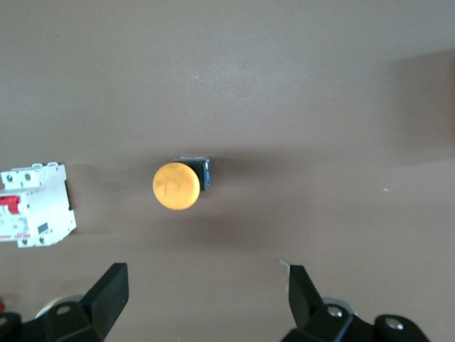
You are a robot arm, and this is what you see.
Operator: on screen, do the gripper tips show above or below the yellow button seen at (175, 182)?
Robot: below
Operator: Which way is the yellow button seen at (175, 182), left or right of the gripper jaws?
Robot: left
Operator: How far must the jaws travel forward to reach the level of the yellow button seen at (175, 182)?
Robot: approximately 6.4 centimetres
